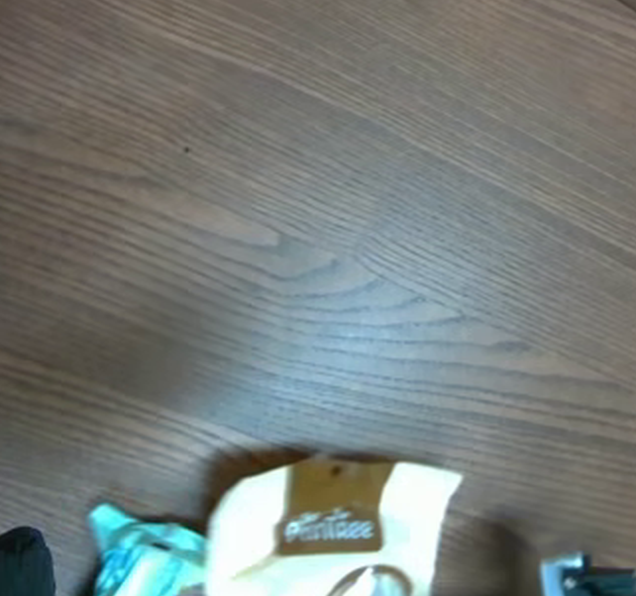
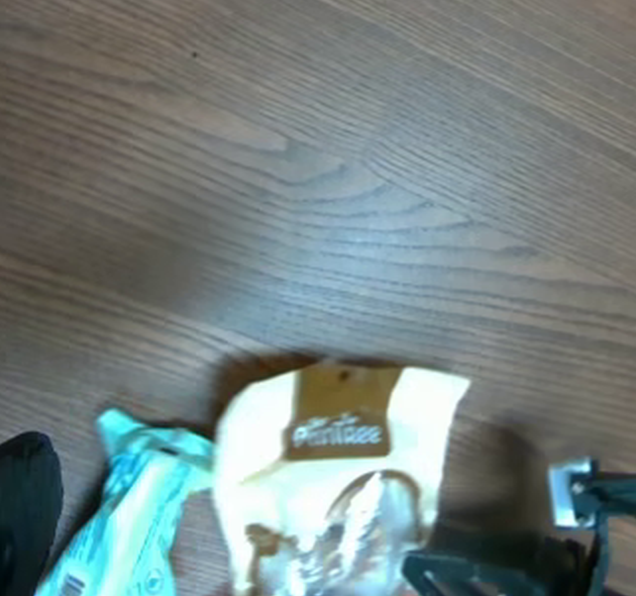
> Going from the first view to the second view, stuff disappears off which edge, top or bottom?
top
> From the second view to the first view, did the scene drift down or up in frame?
down
